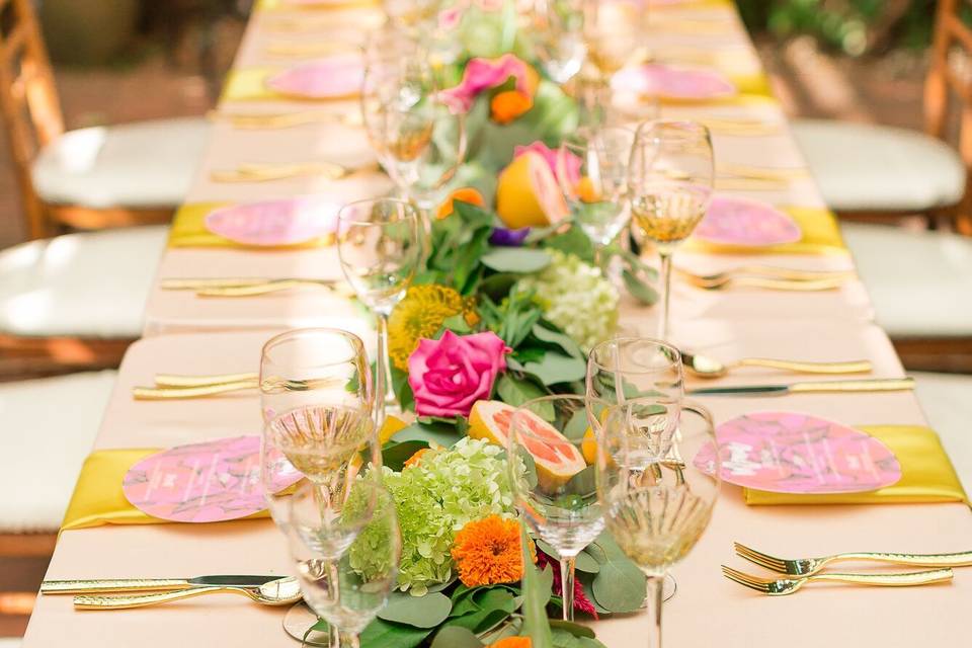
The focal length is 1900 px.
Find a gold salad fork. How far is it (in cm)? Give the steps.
Location: (835, 577)
Edges: (726, 577), (951, 577)
Span in pixels = 951 - 726 = 225 px
True span ≈ 18.6 cm
Depth = focal length · true span / span in pixels = 1900 · 18.6 / 225 = 157.1 cm
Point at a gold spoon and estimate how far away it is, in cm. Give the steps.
Location: (254, 593)
Edges: (74, 603), (299, 589)
Span in pixels = √((299 - 74)² + (603 - 589)²) = 225 px
True span ≈ 18.4 cm
Depth = focal length · true span / span in pixels = 1900 · 18.4 / 225 = 155.4 cm
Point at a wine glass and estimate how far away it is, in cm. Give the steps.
Location: (554, 480)
Edges: (544, 397), (572, 618)
Span in pixels = √((572 - 544)² + (618 - 397)²) = 223 px
True span ≈ 16.5 cm
Depth = focal length · true span / span in pixels = 1900 · 16.5 / 223 = 140.6 cm
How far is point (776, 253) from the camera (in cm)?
220.7
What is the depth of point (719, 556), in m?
1.61
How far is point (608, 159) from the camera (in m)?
1.94
